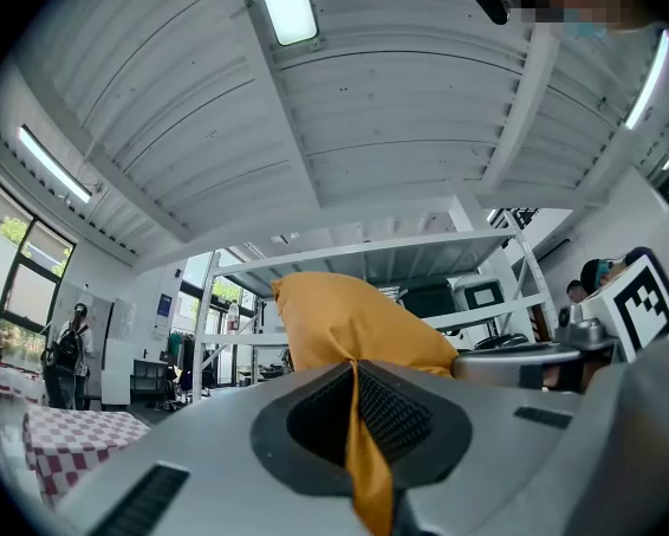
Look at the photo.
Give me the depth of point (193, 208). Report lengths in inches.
72.1 in
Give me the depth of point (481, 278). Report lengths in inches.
33.0 in
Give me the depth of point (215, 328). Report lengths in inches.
176.2 in
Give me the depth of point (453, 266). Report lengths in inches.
45.1 in
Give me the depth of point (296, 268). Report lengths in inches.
41.3 in
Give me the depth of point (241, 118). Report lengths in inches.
41.9 in
